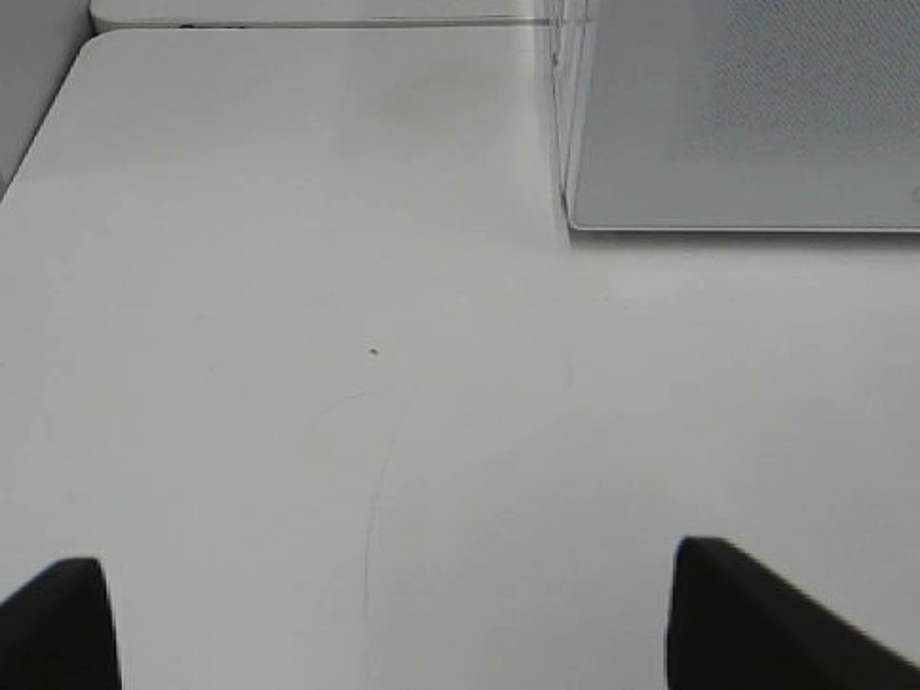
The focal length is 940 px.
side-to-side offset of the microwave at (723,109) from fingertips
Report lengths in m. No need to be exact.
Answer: right by 0.17
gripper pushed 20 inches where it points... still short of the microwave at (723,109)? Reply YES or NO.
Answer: NO
